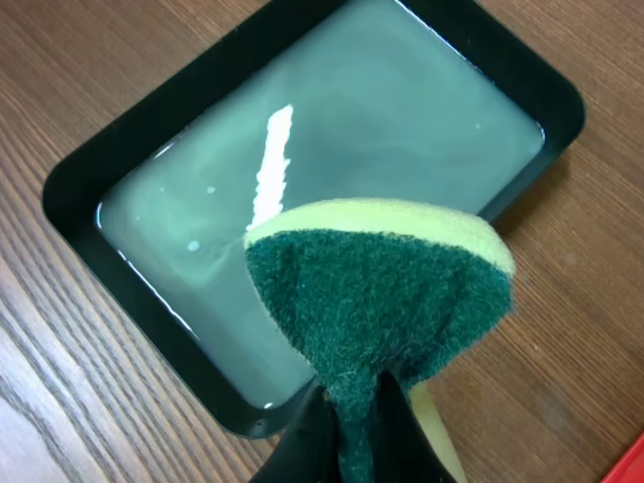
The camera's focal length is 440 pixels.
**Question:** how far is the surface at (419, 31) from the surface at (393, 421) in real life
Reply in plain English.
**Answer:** From the surface at (393, 421) to the surface at (419, 31) it is 29.4 centimeters.

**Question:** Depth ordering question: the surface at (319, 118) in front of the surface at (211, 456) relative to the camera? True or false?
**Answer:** false

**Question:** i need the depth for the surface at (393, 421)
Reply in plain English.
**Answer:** The surface at (393, 421) sits 7.0 centimeters from the camera.

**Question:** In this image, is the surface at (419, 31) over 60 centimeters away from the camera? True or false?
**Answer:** false

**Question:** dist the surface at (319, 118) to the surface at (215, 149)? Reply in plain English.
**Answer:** Going straight from the surface at (319, 118) to the surface at (215, 149) covers 7.0 centimeters.

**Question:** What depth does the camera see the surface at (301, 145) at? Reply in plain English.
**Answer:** From where the picture was taken, the surface at (301, 145) is about 28.4 centimeters away.

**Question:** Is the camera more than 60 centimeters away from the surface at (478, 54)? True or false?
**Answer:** false

